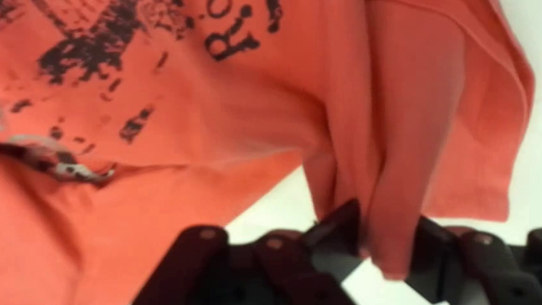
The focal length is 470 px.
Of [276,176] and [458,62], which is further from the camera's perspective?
[276,176]

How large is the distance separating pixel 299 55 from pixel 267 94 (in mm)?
20

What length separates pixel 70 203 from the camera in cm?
22.7

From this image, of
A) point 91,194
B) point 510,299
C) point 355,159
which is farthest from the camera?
point 91,194

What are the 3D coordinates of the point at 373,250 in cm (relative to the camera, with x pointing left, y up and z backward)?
(-2.7, -2.5, -12.2)

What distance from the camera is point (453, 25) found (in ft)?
0.640

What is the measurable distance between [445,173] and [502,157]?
0.090ft

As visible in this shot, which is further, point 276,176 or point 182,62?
point 276,176

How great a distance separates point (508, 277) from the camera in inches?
3.96

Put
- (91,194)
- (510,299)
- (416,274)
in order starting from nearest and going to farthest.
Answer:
1. (510,299)
2. (416,274)
3. (91,194)

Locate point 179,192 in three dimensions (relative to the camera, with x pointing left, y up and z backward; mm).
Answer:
(43, -19, -222)

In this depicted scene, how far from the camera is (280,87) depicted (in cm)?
19.6

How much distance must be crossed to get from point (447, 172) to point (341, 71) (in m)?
0.084

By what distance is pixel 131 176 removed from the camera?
8.61 inches

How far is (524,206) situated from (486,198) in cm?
3.0

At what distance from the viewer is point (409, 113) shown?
18.1cm

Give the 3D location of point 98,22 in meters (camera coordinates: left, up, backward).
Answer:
(0.068, 0.051, -0.188)

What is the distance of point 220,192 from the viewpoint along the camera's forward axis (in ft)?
0.745

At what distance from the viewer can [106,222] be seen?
0.231 metres

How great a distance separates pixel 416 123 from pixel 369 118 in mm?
18

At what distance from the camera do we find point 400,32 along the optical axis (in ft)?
0.619

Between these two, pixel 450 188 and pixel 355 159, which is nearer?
pixel 355 159

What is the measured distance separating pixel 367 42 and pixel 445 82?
0.117 ft
